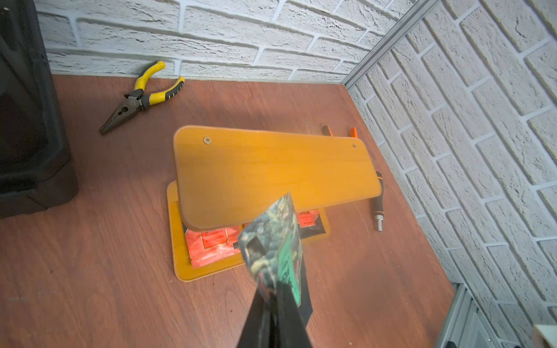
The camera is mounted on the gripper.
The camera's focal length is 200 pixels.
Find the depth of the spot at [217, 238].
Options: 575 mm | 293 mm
293 mm
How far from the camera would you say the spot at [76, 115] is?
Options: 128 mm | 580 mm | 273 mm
273 mm
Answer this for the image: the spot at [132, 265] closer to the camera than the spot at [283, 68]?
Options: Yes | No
Yes
